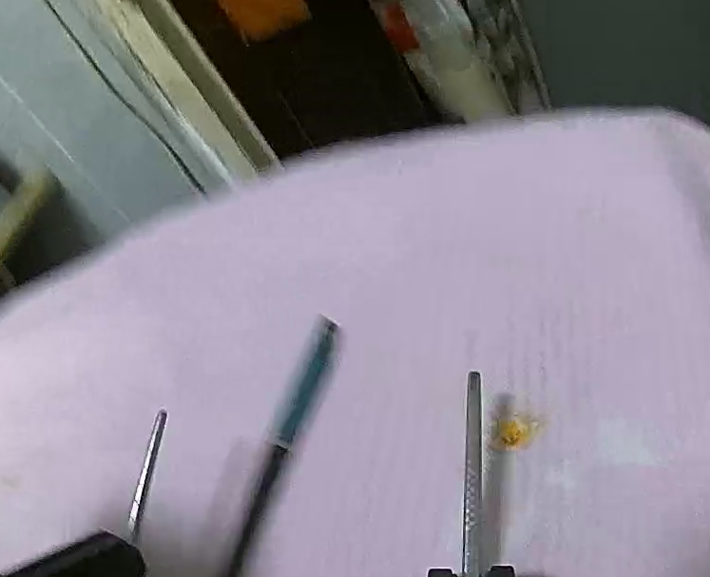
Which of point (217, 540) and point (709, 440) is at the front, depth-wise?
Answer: Point (709, 440)
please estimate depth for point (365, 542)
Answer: 15.2 cm
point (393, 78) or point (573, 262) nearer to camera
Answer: Point (573, 262)
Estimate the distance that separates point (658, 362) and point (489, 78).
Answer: 145.4 cm
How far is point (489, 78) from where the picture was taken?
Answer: 145.3 cm
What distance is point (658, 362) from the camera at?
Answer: 14.5 cm
